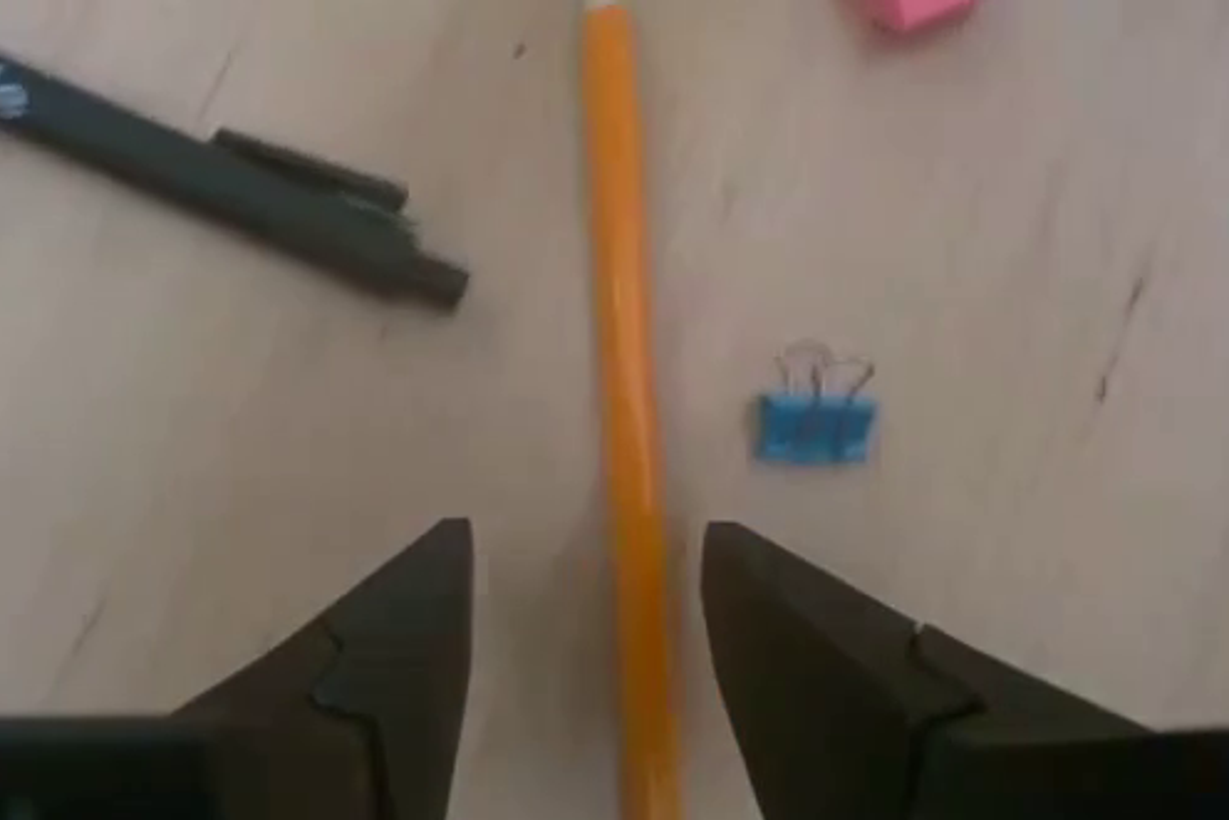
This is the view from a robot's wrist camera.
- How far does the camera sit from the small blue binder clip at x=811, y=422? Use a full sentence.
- The range from the camera to the small blue binder clip at x=811, y=422 is 11.2 cm.
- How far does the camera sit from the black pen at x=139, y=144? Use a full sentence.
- The range from the camera to the black pen at x=139, y=144 is 10.5 cm.
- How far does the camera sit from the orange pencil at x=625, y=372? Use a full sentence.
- The range from the camera to the orange pencil at x=625, y=372 is 10.9 cm.
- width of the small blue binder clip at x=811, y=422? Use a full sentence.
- The small blue binder clip at x=811, y=422 is approximately 1.8 cm in width.
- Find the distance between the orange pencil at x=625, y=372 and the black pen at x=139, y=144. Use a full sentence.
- Between the orange pencil at x=625, y=372 and the black pen at x=139, y=144, the distance is 7.1 cm.
